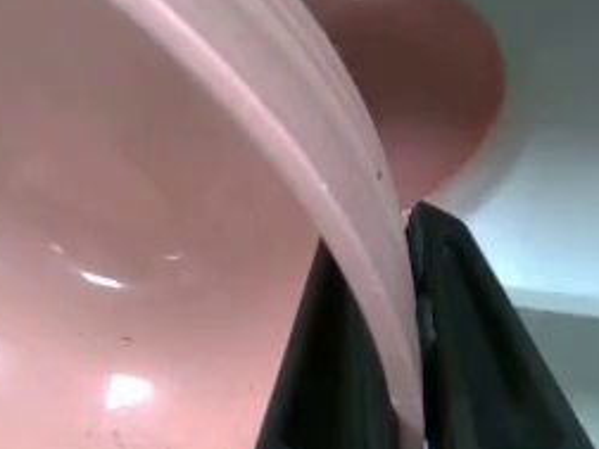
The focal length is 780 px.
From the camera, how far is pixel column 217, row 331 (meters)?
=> Roughly 0.149 m from the viewpoint.
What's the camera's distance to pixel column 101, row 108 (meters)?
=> Roughly 0.136 m from the viewpoint.
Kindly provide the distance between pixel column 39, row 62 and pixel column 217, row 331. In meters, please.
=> Straight line: 0.057 m.
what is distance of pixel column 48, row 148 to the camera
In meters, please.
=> It's roughly 0.145 m from the lens.
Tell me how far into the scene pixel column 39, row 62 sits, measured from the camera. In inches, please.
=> Looks like 5.2 in.
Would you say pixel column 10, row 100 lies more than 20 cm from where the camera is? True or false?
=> False
